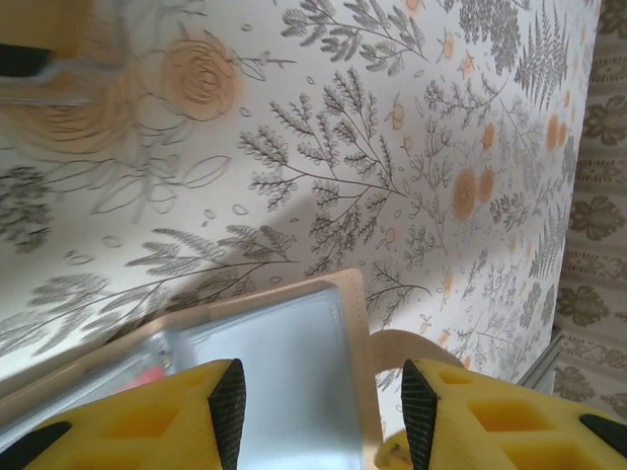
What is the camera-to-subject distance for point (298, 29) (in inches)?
6.28

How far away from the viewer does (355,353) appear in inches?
6.31

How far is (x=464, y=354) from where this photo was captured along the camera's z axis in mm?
346

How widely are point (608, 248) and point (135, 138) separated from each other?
667mm

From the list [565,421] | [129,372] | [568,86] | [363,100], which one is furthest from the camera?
[568,86]

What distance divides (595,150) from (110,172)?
661mm

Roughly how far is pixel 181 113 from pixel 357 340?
0.107 meters

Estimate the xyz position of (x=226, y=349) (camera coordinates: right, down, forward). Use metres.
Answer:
(-0.030, 0.040, 0.136)

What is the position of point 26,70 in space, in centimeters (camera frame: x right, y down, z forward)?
(-6.6, -3.8, 9.0)

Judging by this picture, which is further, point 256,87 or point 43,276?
point 256,87

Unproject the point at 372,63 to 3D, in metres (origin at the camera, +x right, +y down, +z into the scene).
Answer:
(0.029, -0.086, 0.195)

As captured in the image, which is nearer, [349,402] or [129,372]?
[129,372]

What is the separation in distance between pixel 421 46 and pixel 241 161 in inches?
5.51

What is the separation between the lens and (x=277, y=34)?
15.3 cm

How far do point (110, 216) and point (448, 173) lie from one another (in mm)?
218

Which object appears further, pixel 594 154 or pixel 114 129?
pixel 594 154

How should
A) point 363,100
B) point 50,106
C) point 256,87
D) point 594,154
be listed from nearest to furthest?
point 50,106 → point 256,87 → point 363,100 → point 594,154

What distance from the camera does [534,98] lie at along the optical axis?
14.54 inches

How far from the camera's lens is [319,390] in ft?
0.511

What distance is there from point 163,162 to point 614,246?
2.157ft

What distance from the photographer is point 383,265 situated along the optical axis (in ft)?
0.760

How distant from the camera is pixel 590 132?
1.866 ft

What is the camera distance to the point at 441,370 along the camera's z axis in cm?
8.1
